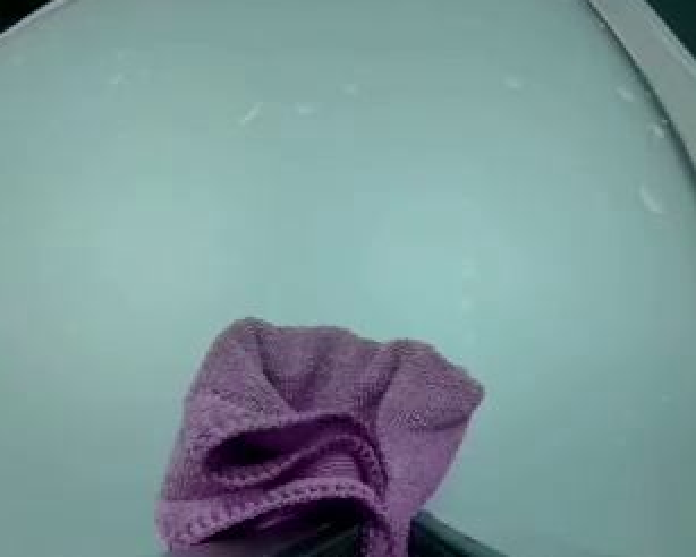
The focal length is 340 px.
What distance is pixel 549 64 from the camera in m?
0.23

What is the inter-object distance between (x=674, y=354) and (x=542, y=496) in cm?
10.2

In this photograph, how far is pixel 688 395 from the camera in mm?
113

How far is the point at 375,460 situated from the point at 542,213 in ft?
0.49

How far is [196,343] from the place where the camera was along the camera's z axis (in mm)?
149

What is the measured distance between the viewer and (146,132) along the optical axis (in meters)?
0.23

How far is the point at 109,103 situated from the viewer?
25.6 centimetres

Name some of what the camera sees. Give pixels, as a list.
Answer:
- glass (300,139)
- purple cloth (311,429)

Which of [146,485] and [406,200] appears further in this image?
[406,200]

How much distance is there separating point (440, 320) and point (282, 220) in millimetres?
92

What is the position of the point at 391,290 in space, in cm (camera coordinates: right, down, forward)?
(1.9, 0.5, 15.1)

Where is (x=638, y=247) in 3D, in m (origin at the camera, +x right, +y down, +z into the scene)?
(0.156, -0.024, 0.152)

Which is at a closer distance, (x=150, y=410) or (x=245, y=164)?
(x=150, y=410)

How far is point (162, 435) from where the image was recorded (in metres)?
0.13

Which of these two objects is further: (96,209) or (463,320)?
(96,209)

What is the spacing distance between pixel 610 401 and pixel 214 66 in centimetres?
34.1

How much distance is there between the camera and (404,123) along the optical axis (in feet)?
0.66

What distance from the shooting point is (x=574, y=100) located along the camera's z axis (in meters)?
0.21
